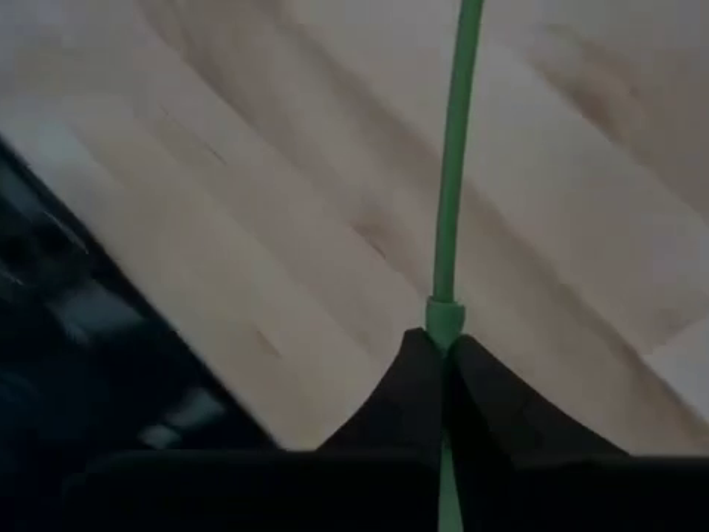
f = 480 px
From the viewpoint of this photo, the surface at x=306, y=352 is 24.8 cm away.
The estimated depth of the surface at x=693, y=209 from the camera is 13.3 cm.
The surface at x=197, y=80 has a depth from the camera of 22.4 cm.
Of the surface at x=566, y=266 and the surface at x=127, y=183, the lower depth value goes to the surface at x=566, y=266.
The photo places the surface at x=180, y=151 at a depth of 24.7 cm.
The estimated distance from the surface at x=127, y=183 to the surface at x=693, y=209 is 27.1 cm.
